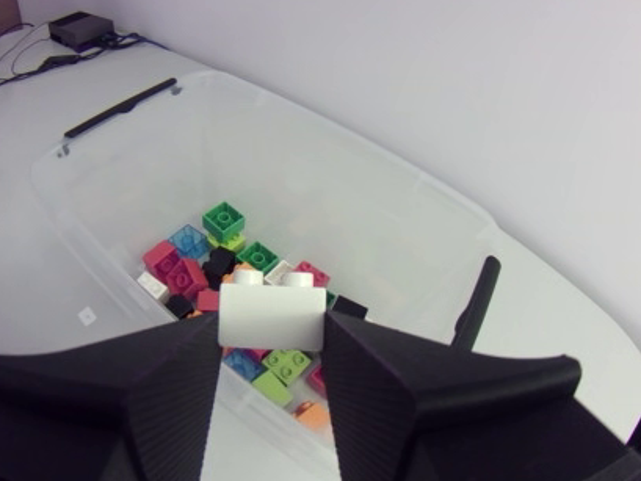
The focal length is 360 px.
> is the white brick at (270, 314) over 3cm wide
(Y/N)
N.
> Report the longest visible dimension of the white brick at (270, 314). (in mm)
30
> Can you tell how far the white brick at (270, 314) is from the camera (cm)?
10.1
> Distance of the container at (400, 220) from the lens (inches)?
9.9
